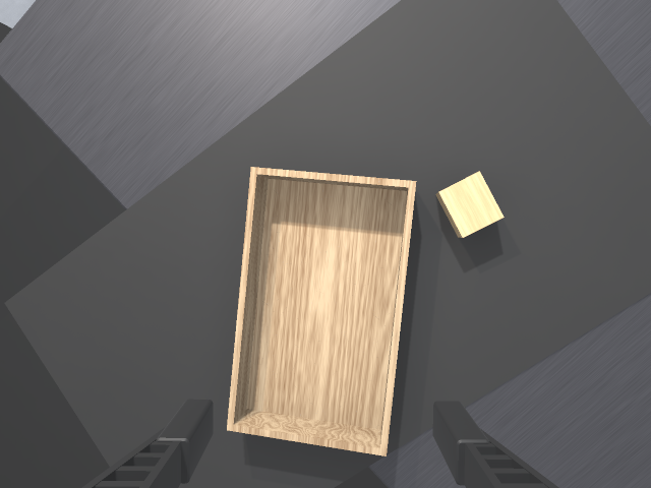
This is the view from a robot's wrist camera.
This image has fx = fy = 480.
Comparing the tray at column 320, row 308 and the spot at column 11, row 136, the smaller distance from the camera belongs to the tray at column 320, row 308.
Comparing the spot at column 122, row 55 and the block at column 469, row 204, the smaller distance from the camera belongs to the block at column 469, row 204.
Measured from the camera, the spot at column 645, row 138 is 32.9 centimetres away.
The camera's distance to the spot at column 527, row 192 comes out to 34.1 centimetres.
